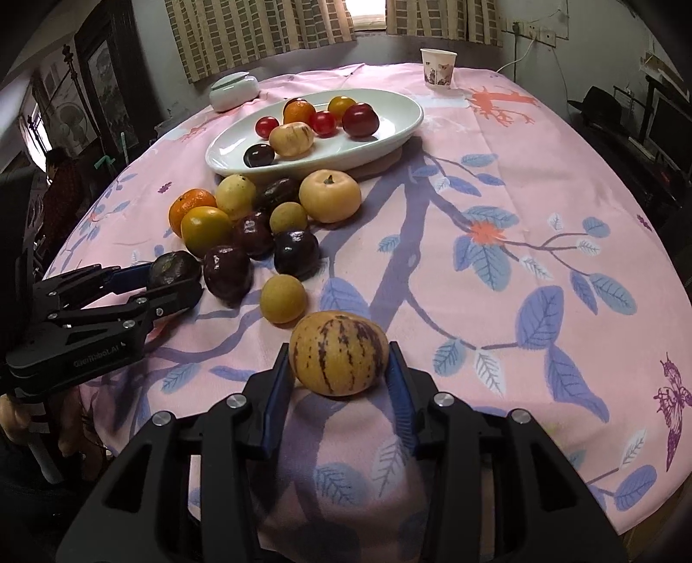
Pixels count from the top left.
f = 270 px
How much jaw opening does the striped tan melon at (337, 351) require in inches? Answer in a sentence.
My estimate is 1.6 inches.

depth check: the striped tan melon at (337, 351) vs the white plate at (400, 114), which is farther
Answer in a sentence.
The white plate is further.

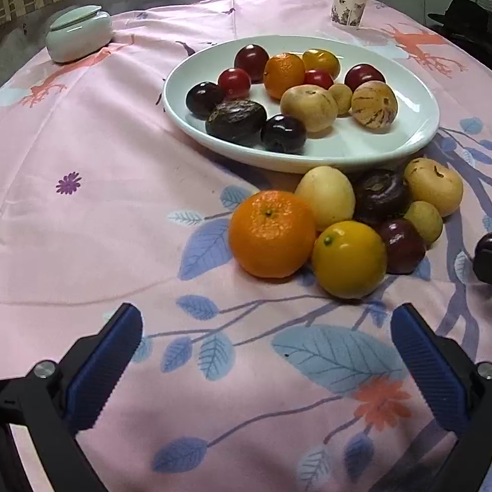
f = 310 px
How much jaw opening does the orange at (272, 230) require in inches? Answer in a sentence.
My estimate is 1.7 inches.

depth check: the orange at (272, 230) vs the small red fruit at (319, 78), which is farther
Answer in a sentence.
The small red fruit is further.

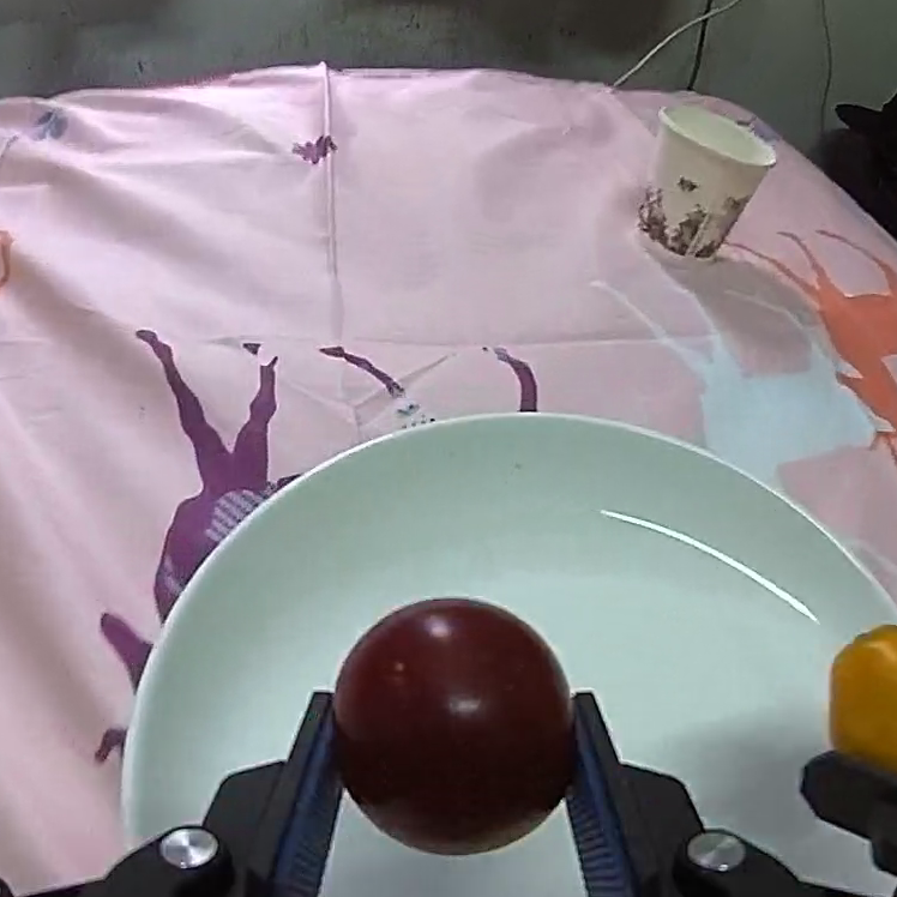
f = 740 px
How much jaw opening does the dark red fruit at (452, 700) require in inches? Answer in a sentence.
My estimate is 1.4 inches.

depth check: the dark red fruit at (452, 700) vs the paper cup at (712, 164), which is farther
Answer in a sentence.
The paper cup is further.

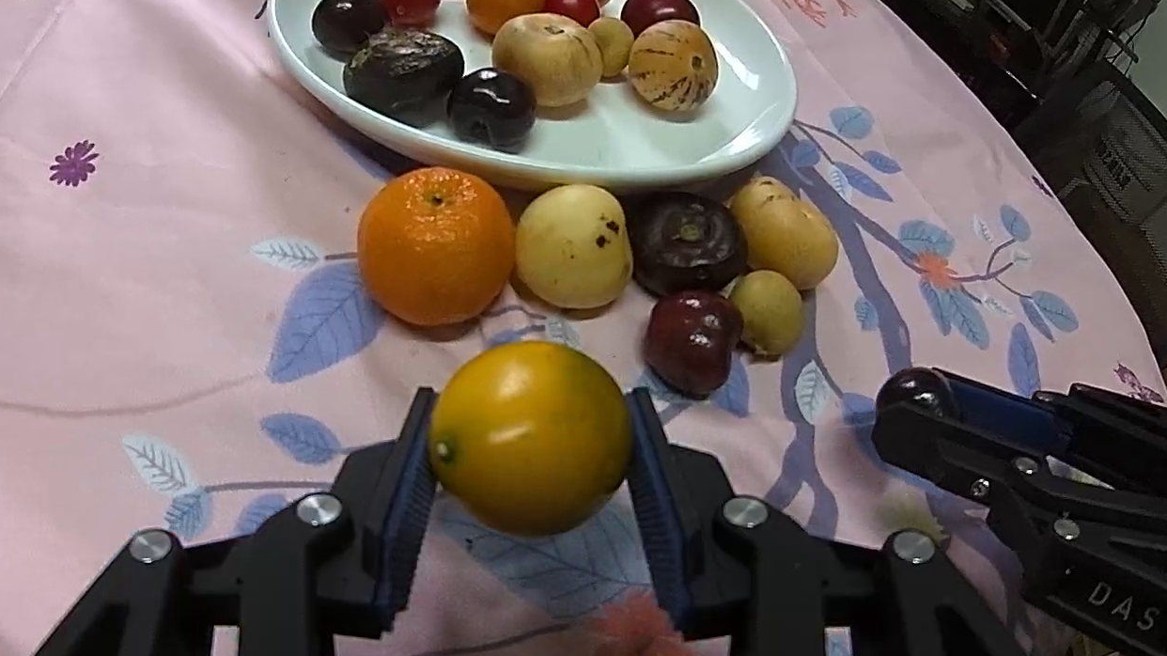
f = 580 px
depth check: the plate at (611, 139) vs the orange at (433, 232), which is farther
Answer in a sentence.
The plate is further.

